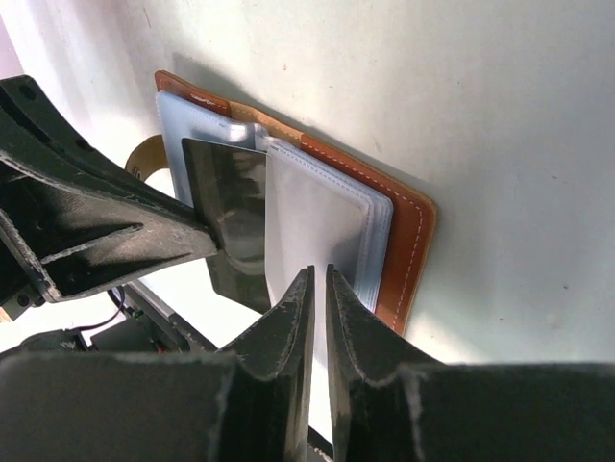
### How far back from the lens is the surface at (x=199, y=266)? (in meters)
About 0.301 m.

### Which is closer to where the photo was taken from, the surface at (x=159, y=72) or the surface at (x=2, y=333)?
The surface at (x=159, y=72) is closer to the camera.

### The surface at (x=189, y=268) — depth? (in meters)
That's 0.322 m.

### Next, the distance between the surface at (x=189, y=268) and the surface at (x=334, y=94). (in meters)
Estimated: 0.226 m.

### Quick sanity check: the surface at (x=436, y=219) more than 0.2 m out from the camera? (Y/N)
N.

### Can you tell how far the surface at (x=381, y=155) is from the camera? (in meters)
It's about 0.125 m away.

### Depth reading at the surface at (x=334, y=94)? (in meters)
The camera is 0.131 m from the surface at (x=334, y=94).

